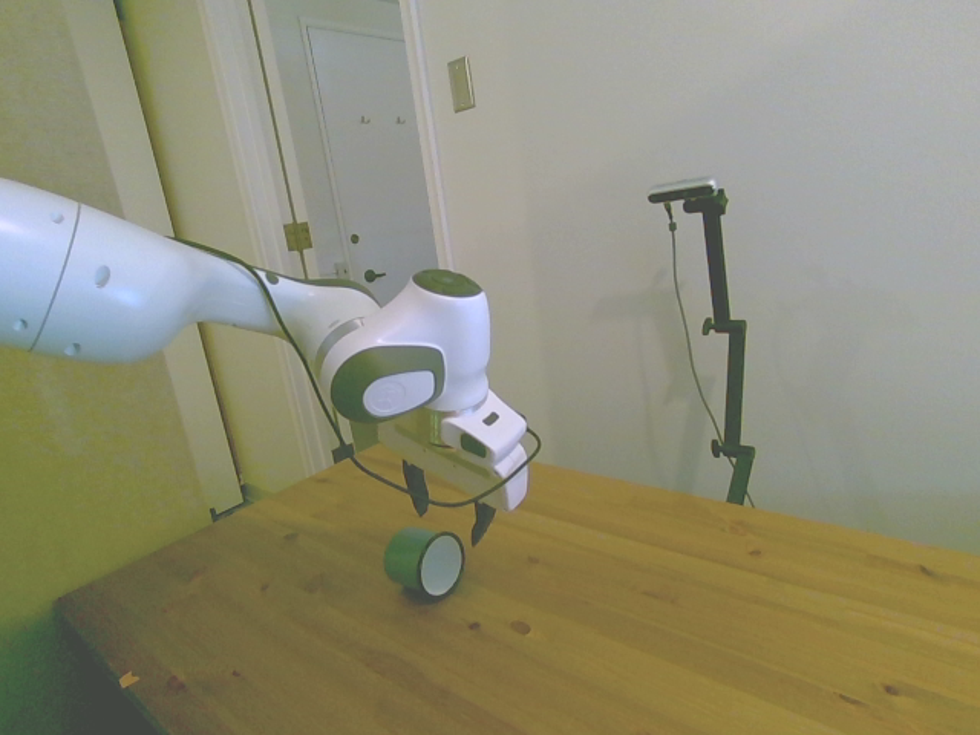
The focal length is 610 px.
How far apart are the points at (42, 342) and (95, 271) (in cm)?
6.1
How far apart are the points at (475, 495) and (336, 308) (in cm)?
26.7
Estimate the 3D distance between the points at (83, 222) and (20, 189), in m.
0.040
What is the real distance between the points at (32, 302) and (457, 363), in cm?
33.4
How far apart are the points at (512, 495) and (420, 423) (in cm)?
12.5
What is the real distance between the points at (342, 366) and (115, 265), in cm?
19.3
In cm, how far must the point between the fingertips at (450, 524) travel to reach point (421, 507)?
4.3
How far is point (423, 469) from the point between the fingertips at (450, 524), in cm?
8.5
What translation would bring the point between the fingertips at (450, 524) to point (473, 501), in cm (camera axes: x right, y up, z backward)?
3.1, 4.5, 6.9
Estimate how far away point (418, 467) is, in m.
0.745
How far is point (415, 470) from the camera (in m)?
0.751
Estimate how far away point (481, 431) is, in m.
0.627
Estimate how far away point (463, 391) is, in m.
0.619
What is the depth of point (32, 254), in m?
0.376
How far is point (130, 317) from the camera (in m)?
0.411
